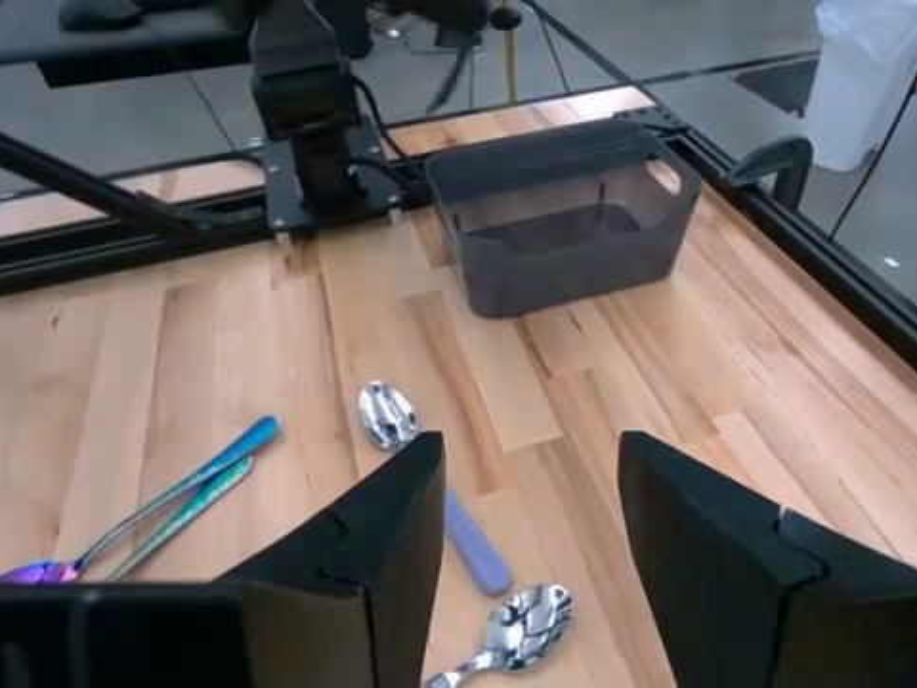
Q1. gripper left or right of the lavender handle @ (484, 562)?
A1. right

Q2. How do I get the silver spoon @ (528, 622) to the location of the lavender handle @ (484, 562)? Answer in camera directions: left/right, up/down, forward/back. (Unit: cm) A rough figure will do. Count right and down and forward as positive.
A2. (-2, -2, 4)

